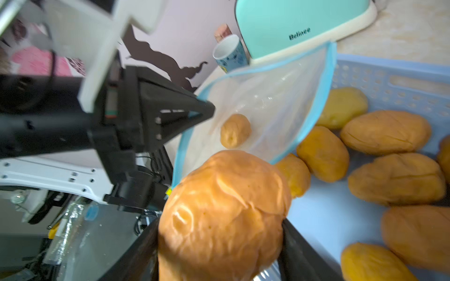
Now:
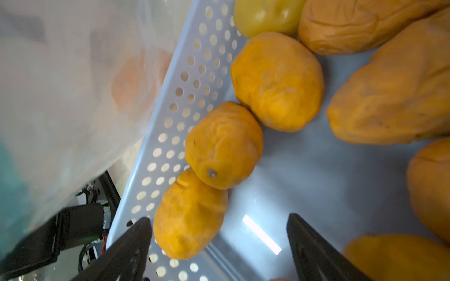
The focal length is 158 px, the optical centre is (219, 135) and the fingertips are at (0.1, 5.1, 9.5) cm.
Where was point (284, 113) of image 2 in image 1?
[326, 172]
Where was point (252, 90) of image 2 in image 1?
[310, 154]
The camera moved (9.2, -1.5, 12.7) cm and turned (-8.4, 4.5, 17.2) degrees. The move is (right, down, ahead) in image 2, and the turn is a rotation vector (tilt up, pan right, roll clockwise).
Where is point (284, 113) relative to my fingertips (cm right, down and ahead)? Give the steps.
Match in image 1: (326, 172)
Lens distortion: small
With the camera's turn undone = (326, 172) rotated by (8.4, -4.5, -17.2) degrees = (310, 118)
Parallax in x = 310 − 284 = 26 px
Pixels from centre = 310 − 219 = 91 px
Depth = (focal length × move right − pixels from centre × move ahead) ÷ parallax = (158 × 9.2 − 91 × 12.7) ÷ 26 = (1453.6 − 1155.7) ÷ 26 = 297.9 ÷ 26 = 11.5 cm
Right of the camera ≈ 4.7 cm
Down from the camera ≈ -1.4 cm
From the fingertips = (right, down, depth) − fingertips = (4.7, -1.4, 11.5) − (0.1, 5.1, 9.5) = (4.6, -6.5, 2.0) cm
Would the fingertips close on that exact spot? no
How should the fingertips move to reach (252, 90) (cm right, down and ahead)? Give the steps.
Match in image 1: (310, 154)
Lens distortion: small
With the camera's turn undone = (310, 154) rotated by (8.4, -4.5, -17.2) degrees = (293, 106)
Parallax in x = 293 − 252 = 41 px
Pixels from centre = 293 − 219 = 74 px
Depth = (focal length × move right − pixels from centre × move ahead) ÷ parallax = (158 × 9.2 − 74 × 12.7) ÷ 41 = (1453.6 − 939.8) ÷ 41 = 513.8 ÷ 41 = 12.5 cm
Right of the camera ≈ 2.6 cm
Down from the camera ≈ -3.3 cm
From the fingertips = (right, down, depth) − fingertips = (2.6, -3.3, 12.5) − (0.1, 5.1, 9.5) = (2.5, -8.4, 3.0) cm
Would the fingertips close on that exact spot? no
